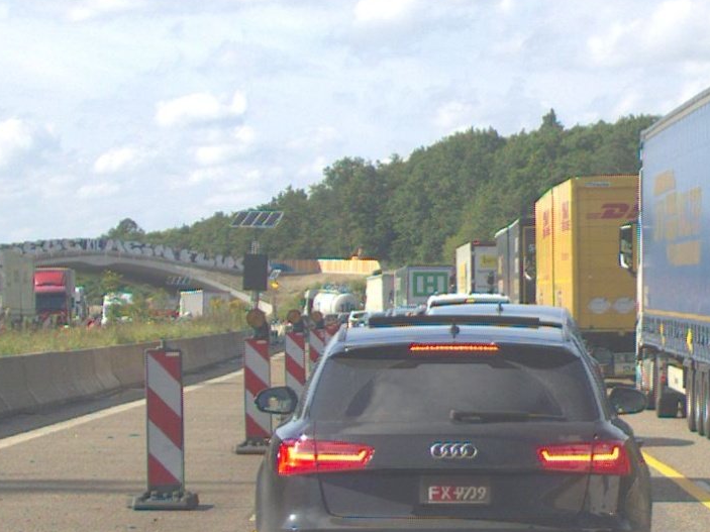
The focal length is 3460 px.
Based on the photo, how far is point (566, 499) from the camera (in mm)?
15235

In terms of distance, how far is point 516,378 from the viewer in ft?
49.9

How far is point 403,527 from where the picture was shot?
15189mm

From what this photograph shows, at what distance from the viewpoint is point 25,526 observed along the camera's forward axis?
23577 mm

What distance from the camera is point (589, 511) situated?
15.2m

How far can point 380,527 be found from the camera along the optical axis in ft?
49.9

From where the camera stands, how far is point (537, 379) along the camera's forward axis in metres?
15.7

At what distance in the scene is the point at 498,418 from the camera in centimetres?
1524
